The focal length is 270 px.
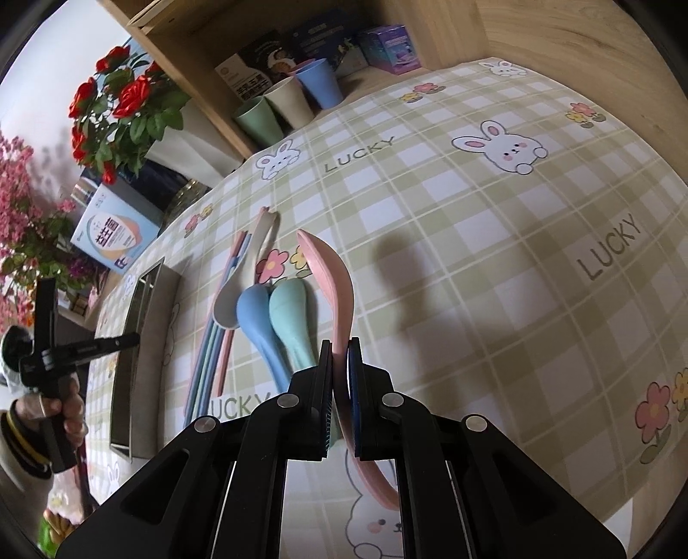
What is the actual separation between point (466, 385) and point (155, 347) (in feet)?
1.127

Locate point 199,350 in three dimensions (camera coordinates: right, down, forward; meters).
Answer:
(-0.152, 0.070, 0.255)

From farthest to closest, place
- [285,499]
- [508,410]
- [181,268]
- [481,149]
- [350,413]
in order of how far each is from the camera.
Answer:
1. [181,268]
2. [481,149]
3. [285,499]
4. [508,410]
5. [350,413]

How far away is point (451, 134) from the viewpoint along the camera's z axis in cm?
24.2

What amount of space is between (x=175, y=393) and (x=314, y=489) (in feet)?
0.659

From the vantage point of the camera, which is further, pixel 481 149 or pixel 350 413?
pixel 481 149

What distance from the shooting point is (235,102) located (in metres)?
0.457

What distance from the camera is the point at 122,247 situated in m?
0.591

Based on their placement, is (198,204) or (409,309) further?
(198,204)

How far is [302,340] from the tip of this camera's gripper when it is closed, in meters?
0.068

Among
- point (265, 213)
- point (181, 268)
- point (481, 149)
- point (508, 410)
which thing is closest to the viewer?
point (508, 410)

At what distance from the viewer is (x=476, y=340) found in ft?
0.480

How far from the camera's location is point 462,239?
0.182m

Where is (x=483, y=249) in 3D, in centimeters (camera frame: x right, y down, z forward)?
(10.4, -2.7, 17.1)

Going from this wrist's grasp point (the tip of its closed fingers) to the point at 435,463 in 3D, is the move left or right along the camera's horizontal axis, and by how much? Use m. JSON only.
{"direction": "right", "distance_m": 0.022}

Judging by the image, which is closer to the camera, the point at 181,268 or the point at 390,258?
the point at 390,258

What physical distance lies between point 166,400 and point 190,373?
61mm

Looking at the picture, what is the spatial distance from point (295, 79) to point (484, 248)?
0.477m

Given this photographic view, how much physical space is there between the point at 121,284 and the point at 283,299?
637 millimetres

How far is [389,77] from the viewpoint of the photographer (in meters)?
0.442

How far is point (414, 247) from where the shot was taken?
198 millimetres

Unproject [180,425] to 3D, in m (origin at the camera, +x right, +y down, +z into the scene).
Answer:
(-0.171, 0.150, 0.221)

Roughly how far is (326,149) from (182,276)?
0.921 ft

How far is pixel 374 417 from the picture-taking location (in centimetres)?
7.4

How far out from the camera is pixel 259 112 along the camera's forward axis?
0.402 m

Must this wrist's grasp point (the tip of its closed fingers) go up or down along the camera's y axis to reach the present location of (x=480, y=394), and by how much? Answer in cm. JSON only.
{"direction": "down", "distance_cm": 2.7}

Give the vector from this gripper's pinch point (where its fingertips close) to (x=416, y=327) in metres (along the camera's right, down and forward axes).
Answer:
(0.049, -0.009, 0.039)
